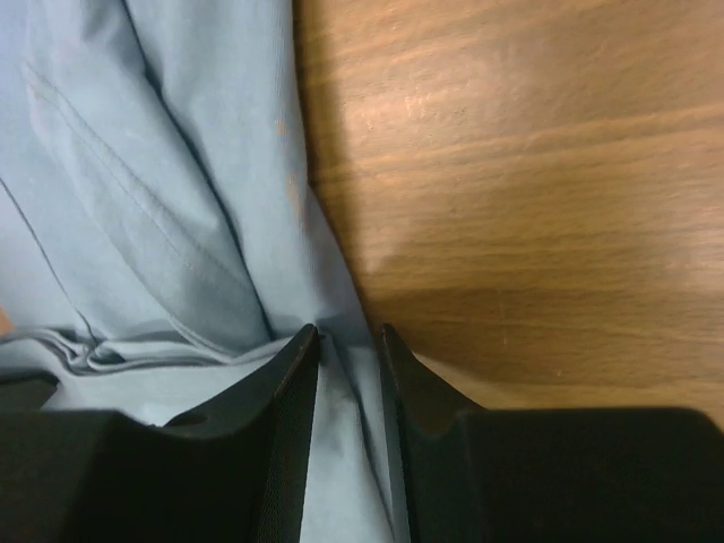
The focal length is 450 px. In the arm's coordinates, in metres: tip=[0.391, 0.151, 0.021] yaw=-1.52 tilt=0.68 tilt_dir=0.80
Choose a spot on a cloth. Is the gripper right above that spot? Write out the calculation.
Cloth: pixel (170, 249)
Spot straight below the gripper: (347, 332)
Error right in the image: about -0.061 m
Error up in the image: about 0.025 m
Image right, in the arm's axes = (cos(yaw), sin(yaw)) = (cos(-1.52), sin(-1.52)) = (0.051, -0.999)
Image up, in the arm's axes = (-sin(yaw), cos(yaw)) = (0.999, 0.051)
Move = error right * image right + error up * image up = -0.061 * (0.051, -0.999) + 0.025 * (0.999, 0.051) = (0.022, 0.062) m
New position = tip + move = (0.391, 0.151) + (0.022, 0.062) = (0.413, 0.213) m
Length of the move = sqrt(0.022^2 + 0.062^2) = 0.066 m
Lined up (within 0.02 m)? 0.066 >= 0.02, so no
